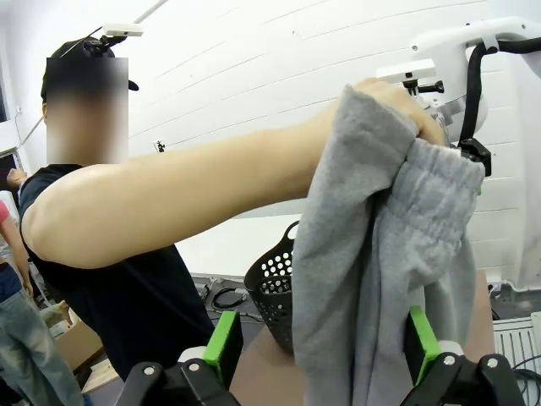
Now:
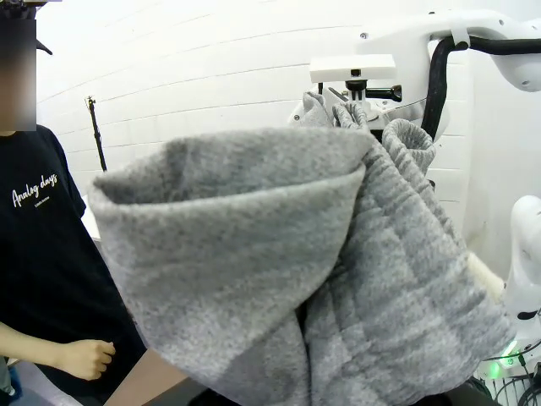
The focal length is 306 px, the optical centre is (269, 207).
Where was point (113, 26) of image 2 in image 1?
[173, 74]
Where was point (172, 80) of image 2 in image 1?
[236, 121]
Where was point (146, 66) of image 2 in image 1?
[210, 109]
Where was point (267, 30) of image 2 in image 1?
[319, 64]
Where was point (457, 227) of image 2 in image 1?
[520, 234]
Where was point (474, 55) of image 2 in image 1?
[512, 60]
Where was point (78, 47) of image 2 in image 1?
[141, 95]
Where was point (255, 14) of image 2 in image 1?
[305, 51]
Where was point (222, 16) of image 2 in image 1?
[275, 56]
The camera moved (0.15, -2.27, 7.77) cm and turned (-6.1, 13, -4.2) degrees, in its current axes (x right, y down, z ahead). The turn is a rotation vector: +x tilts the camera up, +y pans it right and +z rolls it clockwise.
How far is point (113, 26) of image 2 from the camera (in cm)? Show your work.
Same point in image 1: (173, 74)
Lens distortion: too large to triangulate
Depth ~ 132.7 cm
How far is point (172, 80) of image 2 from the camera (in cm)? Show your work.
Same point in image 1: (236, 121)
Lens distortion: too large to triangulate
Depth ~ 138.4 cm
